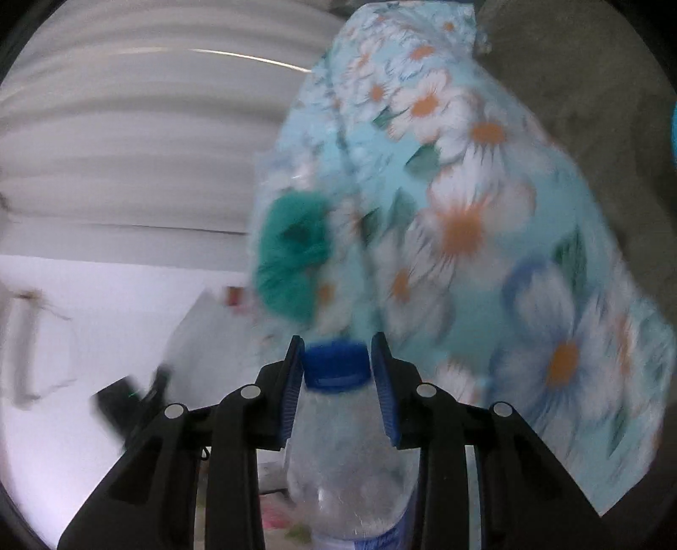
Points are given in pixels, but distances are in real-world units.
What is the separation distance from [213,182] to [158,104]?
53.5cm

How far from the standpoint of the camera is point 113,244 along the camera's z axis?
1100mm

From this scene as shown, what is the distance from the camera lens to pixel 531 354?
77mm

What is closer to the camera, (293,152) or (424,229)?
(424,229)

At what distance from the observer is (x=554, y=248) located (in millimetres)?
74

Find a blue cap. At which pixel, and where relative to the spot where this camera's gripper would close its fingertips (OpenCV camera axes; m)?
[337,365], offset (0.000, -0.001, -0.025)

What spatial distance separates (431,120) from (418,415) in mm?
154

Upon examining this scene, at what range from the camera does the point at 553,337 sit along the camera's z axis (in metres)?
0.07

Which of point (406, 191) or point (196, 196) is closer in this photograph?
point (406, 191)

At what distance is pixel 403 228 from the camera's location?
0.499 ft

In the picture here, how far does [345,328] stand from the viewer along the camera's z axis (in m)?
0.19

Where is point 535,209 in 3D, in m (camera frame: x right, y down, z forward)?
(0.082, -0.029, 0.081)

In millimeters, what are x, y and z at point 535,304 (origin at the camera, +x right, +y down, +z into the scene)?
(77, 10, 78)

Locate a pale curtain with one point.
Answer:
[127,140]

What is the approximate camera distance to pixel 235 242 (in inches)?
59.04

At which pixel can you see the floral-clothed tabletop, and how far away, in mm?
(487, 203), 100 mm

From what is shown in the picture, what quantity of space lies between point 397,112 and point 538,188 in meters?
0.12

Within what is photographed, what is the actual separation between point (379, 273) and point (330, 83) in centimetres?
26.8

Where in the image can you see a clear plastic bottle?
(351, 457)

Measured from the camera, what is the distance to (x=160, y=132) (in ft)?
2.79

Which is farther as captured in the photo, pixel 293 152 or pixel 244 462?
pixel 293 152
